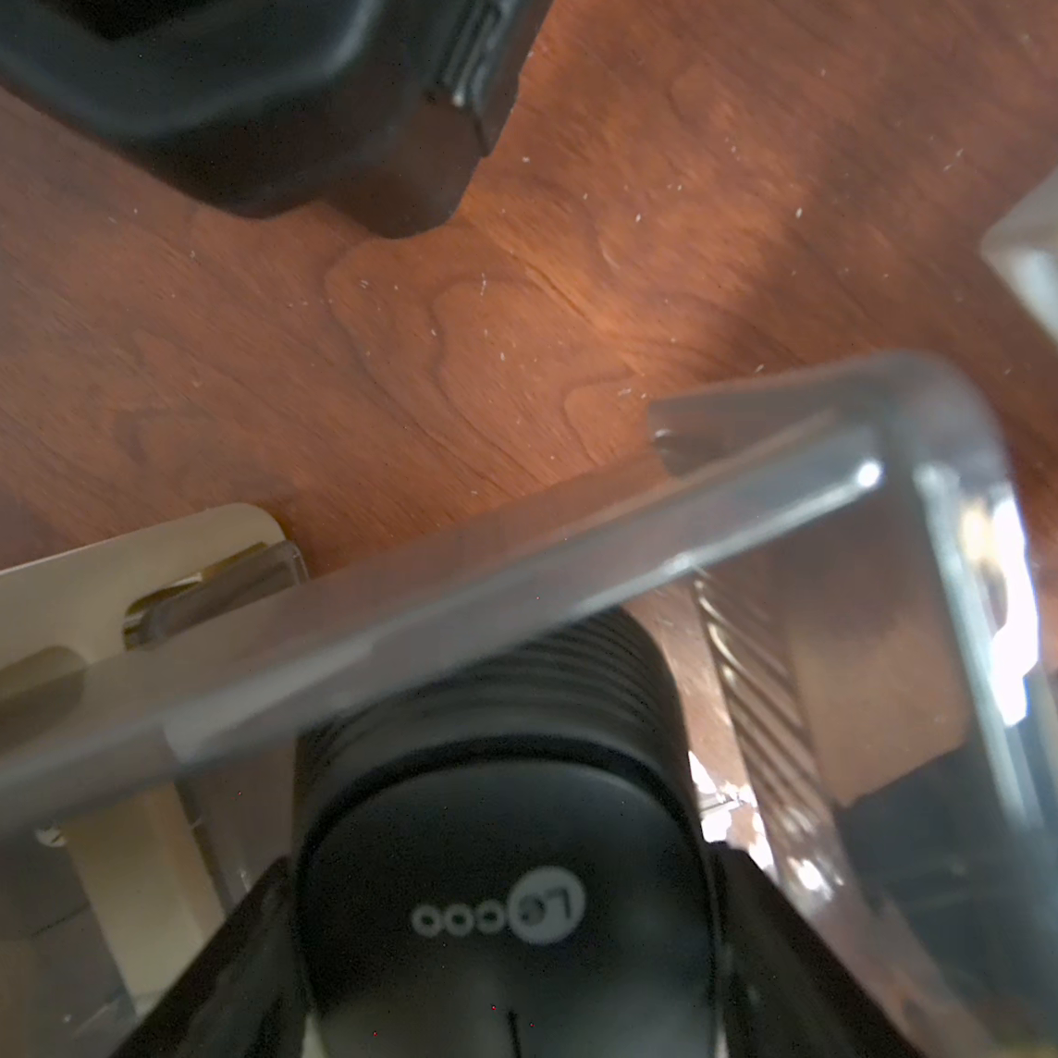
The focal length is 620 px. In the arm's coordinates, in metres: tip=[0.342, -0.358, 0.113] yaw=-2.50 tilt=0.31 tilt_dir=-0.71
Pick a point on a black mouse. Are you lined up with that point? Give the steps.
Black mouse: pixel (495, 966)
Going straight down, the gripper lands at: (516, 872)
Offset right in the picture ≈ -0.001 m
Offset up in the picture ≈ -0.002 m
Picture right, in the arm's axes = (cos(yaw), sin(yaw)) = (cos(-2.50), sin(-2.50)) = (-0.801, -0.598)
Picture up, in the arm's axes = (-sin(yaw), cos(yaw)) = (0.598, -0.801)
Move = offset right * picture right + offset up * picture up = -0.001 * (-0.801, -0.598) + (-0.002) * (0.598, -0.801) = (0.000, 0.002) m
Goal = tip + move = (0.342, -0.358) + (0.000, 0.002) = (0.342, -0.356) m
Length of the move = sqrt(0.000^2 + 0.002^2) = 0.002 m
Lined up (within 0.02 m)? 0.002 < 0.02, so yes
